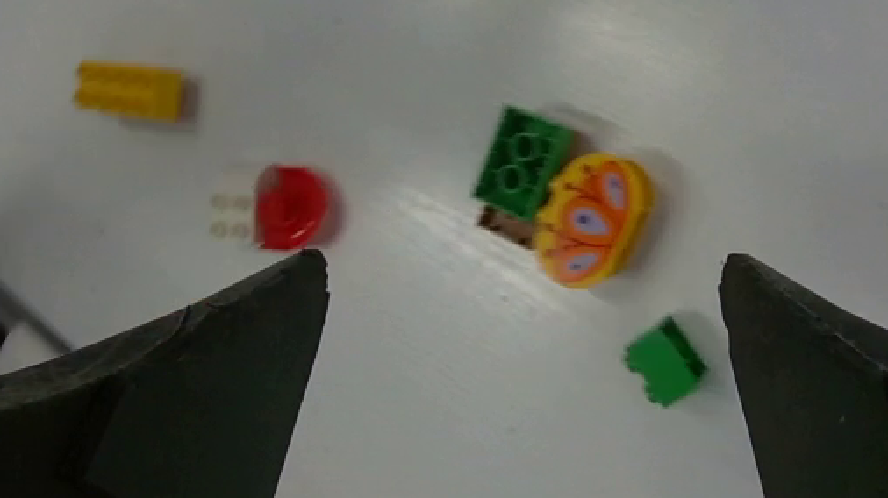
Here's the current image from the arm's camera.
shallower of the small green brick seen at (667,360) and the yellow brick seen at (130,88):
small green brick
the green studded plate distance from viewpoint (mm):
322
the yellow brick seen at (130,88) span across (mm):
29
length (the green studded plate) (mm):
49
